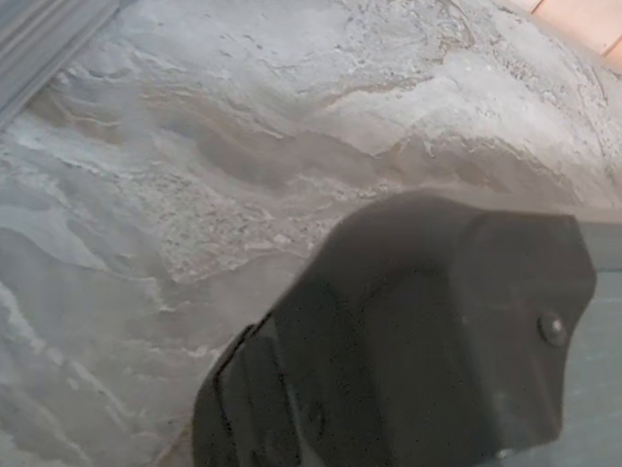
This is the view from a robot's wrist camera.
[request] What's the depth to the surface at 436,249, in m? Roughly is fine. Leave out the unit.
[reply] 0.09
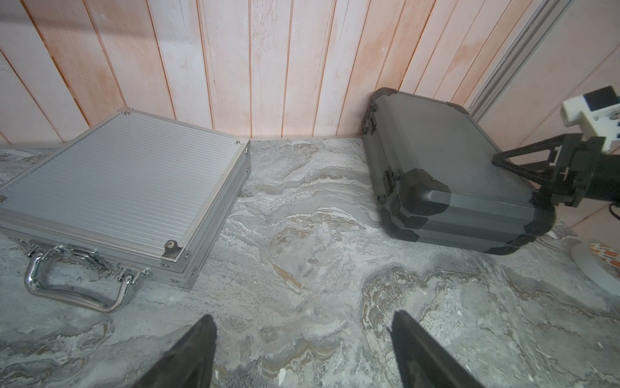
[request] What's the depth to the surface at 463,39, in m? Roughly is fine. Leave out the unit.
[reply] 0.48
